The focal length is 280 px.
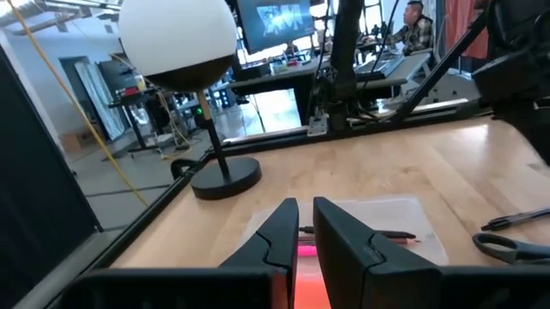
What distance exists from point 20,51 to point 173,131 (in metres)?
2.62

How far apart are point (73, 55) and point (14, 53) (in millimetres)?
714

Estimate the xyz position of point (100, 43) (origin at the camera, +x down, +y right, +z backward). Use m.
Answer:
(-2.003, -3.093, -4.831)

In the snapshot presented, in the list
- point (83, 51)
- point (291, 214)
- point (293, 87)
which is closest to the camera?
point (291, 214)

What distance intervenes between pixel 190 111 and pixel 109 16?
2267 mm

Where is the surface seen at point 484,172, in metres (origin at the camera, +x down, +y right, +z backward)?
(0.024, 0.331, -0.440)

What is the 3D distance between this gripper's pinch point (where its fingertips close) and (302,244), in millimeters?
270

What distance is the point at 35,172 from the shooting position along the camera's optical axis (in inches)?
85.86

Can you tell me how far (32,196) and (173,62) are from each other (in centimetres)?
242.9

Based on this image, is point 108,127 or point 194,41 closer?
point 194,41

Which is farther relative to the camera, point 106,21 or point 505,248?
point 106,21

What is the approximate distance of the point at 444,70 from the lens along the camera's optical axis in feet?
2.08

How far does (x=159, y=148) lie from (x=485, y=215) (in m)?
4.39

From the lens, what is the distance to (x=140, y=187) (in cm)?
336.2

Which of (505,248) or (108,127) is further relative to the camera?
(108,127)

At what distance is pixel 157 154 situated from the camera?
4.49 metres

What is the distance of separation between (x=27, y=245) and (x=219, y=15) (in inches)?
97.38

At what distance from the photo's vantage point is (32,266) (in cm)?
200.8

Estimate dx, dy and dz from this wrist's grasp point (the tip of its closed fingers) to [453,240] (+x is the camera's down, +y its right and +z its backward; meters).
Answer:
(0.079, 0.197, -0.214)

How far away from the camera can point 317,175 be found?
0.56 m

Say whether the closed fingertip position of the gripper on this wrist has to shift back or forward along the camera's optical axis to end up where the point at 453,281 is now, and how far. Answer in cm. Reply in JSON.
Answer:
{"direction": "back", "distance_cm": 7.4}

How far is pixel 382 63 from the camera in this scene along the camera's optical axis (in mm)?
1136

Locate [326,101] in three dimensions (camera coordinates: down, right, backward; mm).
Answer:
(-140, 125, -702)

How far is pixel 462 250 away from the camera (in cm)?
30.8

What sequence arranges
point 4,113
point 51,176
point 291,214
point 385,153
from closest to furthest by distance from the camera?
point 291,214 < point 385,153 < point 4,113 < point 51,176

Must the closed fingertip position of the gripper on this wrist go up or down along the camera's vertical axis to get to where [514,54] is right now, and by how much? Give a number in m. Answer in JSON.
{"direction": "up", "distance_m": 0.119}

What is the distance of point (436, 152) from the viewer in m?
0.54
